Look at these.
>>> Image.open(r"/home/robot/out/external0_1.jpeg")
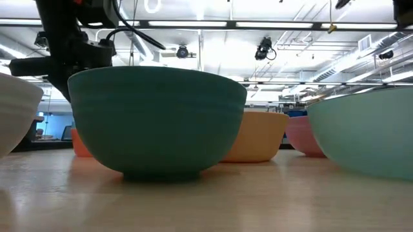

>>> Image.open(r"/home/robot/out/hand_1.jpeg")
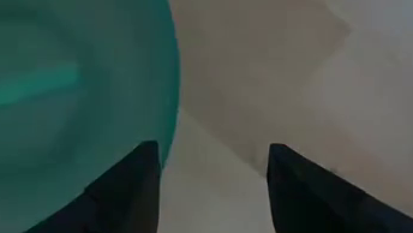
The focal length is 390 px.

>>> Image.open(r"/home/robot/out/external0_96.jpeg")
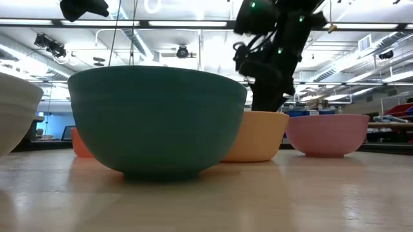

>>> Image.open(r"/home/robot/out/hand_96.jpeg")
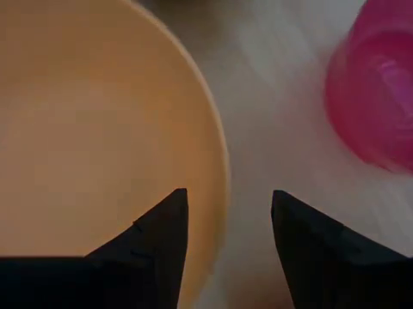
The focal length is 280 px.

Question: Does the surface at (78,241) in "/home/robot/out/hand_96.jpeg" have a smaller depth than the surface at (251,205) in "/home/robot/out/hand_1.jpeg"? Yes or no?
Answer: Yes.

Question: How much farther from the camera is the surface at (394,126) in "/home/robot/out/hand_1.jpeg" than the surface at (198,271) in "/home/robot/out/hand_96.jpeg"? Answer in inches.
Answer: 3.3 inches.

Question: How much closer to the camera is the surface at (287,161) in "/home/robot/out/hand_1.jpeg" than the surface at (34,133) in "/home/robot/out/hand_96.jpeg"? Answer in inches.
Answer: 2.7 inches.

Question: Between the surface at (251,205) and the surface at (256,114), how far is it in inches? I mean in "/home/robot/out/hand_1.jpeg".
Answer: Roughly 1.8 inches.

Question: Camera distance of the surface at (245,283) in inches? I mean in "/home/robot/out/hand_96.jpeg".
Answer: Roughly 6.7 inches.

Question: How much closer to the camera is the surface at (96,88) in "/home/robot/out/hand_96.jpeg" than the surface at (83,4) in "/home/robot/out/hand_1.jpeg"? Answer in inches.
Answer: 1.0 inches.

